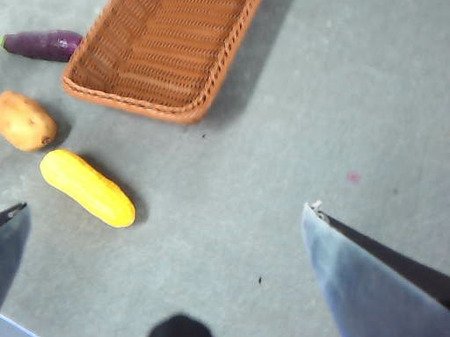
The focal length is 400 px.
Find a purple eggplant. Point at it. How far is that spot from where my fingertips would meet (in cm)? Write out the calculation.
Where the fingertips would meet: at (175, 213), depth ~ 13.4 cm
Purple eggplant: at (54, 46), depth ~ 53.5 cm
Ahead = object depth - fingertip depth = 53.5 - 13.4 = 40.1 cm
Right of the fingertips ~ -16.3 cm
Down from the fingertips ~ -14.9 cm
Straight-line distance = sqrt(ahead**2 + right**2 + down**2) = sqrt(40.1**2 + (-16.3)**2 + (-14.9)**2) = 45.8 cm
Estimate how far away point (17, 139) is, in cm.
47.3
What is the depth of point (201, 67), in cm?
48.7
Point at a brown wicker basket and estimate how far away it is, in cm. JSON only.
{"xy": [156, 55], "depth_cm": 51.8}
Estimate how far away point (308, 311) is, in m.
0.06
